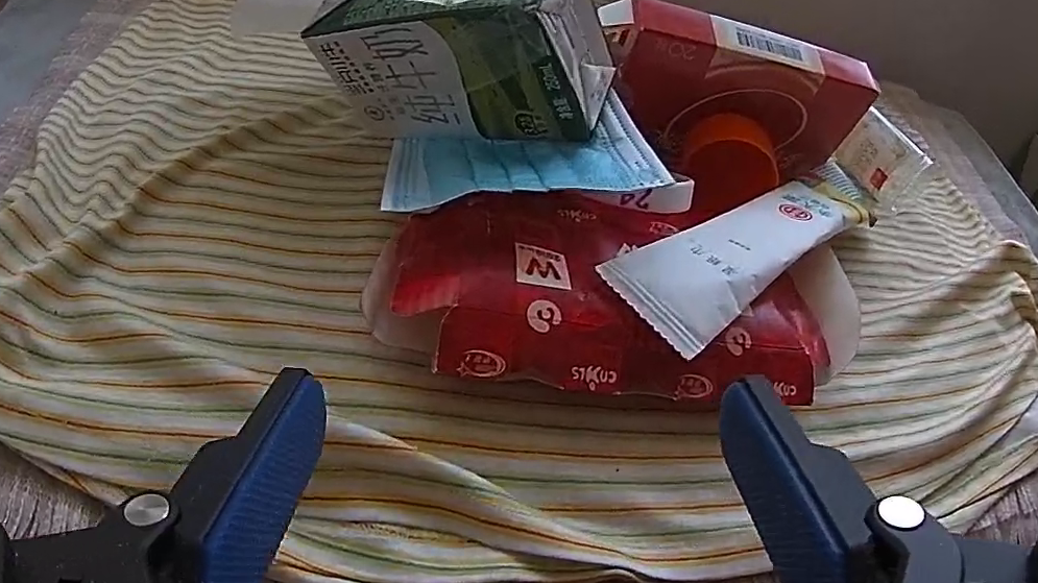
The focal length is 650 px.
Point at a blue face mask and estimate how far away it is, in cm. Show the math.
Location: (430, 173)
Edge pixels: (392, 153), (652, 150)
Apparent size = sqrt((652 - 392)^2 + (153 - 150)^2) = 260 px
Physical size: about 9.6 cm
Distance from the camera = focal length * physical size / apparent size = 650 * 9.6 / 260 = 24.0 cm
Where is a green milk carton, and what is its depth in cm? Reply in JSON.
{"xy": [493, 46], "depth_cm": 20.4}
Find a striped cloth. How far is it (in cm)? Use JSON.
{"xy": [187, 239], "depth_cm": 21.7}
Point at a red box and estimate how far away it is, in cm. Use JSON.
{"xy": [691, 65], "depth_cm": 26.6}
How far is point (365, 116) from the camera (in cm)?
26.3
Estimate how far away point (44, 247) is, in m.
0.190
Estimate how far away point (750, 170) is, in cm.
26.9
